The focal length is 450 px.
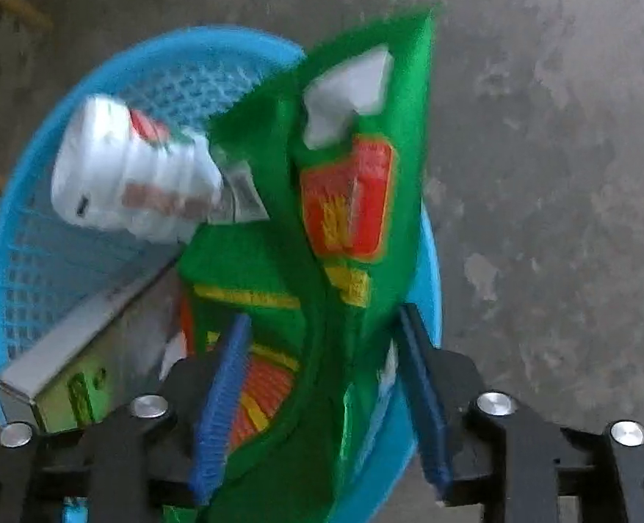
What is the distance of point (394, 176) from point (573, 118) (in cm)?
31.0

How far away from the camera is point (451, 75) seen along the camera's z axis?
0.37 metres

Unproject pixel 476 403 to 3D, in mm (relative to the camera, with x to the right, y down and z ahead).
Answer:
(28, 27, 77)

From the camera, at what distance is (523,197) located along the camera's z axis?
33.4 centimetres

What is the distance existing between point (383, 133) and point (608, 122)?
0.32m

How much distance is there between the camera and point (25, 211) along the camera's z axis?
9.82 inches

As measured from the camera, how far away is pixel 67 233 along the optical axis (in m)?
0.27

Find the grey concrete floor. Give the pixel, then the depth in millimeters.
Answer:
[643, 169], 297 millimeters

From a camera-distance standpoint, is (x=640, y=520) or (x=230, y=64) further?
(x=230, y=64)

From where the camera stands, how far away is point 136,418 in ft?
0.24

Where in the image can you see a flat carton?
[70, 359]

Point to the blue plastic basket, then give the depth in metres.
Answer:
(34, 257), 0.254 metres

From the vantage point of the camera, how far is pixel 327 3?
42.3 cm

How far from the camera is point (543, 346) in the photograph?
0.32m

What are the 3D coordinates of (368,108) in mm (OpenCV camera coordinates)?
(11, -36, 102)

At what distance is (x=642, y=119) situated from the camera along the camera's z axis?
29.9 cm

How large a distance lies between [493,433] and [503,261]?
288 millimetres

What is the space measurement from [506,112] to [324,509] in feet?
1.12

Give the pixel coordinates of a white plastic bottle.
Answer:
(129, 176)

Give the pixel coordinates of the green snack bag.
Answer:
(335,242)

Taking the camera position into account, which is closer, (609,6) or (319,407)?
(319,407)
